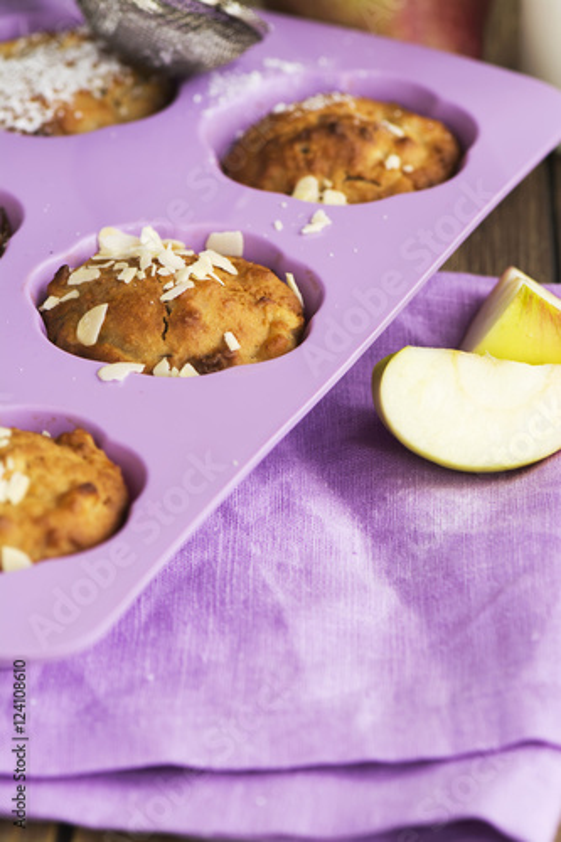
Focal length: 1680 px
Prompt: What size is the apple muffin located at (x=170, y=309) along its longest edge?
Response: about 6.8 cm

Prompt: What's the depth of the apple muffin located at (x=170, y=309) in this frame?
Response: about 44.2 cm

